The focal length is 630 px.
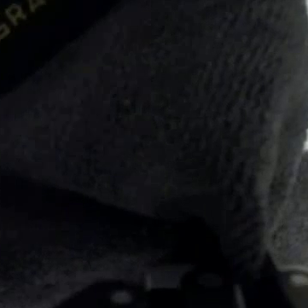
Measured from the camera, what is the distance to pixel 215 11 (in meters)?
0.144

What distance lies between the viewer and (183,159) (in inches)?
5.42

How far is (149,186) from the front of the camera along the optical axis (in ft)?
0.467

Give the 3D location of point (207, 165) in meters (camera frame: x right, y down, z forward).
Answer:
(0.011, 0.003, 0.135)

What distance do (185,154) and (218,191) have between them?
0.011 m

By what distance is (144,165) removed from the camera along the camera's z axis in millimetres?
142

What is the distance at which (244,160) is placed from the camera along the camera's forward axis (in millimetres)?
133

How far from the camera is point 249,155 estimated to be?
13.3cm

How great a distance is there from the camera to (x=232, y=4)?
0.469 ft

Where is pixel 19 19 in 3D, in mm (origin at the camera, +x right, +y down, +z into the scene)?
(-42, -41, 193)

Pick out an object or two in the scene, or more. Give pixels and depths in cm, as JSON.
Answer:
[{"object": "grey cloth", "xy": [131, 88], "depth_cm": 14.6}]

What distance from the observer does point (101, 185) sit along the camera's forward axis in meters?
0.150
